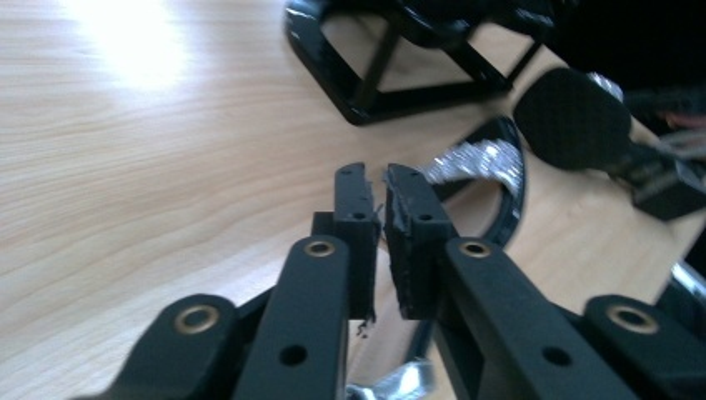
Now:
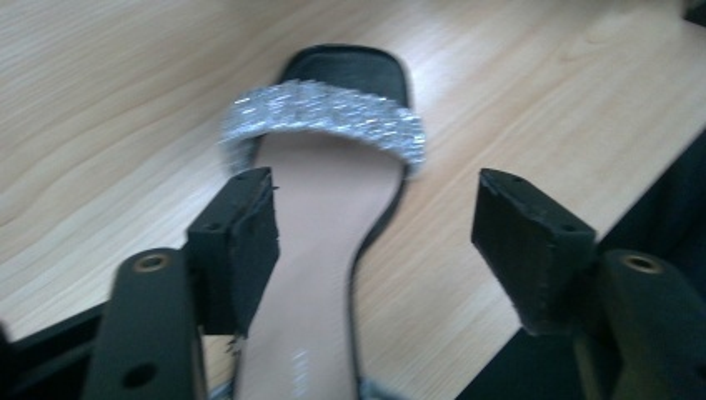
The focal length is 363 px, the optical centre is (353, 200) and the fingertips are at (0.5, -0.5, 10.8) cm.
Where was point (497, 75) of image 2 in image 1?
[530, 216]
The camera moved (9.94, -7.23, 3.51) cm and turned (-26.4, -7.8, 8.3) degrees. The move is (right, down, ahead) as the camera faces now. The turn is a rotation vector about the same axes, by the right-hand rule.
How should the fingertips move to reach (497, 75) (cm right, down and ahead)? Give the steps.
Same point in image 1: (530, 216)
Lens distortion: small
Without the rotation = (530, 216) rotated by (26.4, 7.8, -8.3) degrees = (609, -4)
Shift in x = 609 - 497 = 112 px
Pixels from centre = 609 - 353 = 256 px
Depth = (focal length * move right - pixels from centre * move ahead) / shift = (363 * 9.94 - 256 * 3.51) / 112 = (3608.22 - 898.56) / 112 = 2709.66 / 112 = 24.2 cm
Right of the camera = (x - centre x) * depth / focal length = (497 - 353) * 24.2 / 363 = 9.6 cm
Down from the camera = (y - centre y) * depth / focal length = (75 - 200) * 24.2 / 363 = -8.3 cm
From the fingertips = (right, down, depth) - fingertips = (9.6, -8.3, 24.2) - (0.5, -0.5, 10.8) = (9.1, -7.8, 13.4) cm
Would the fingertips close on that exact spot? no
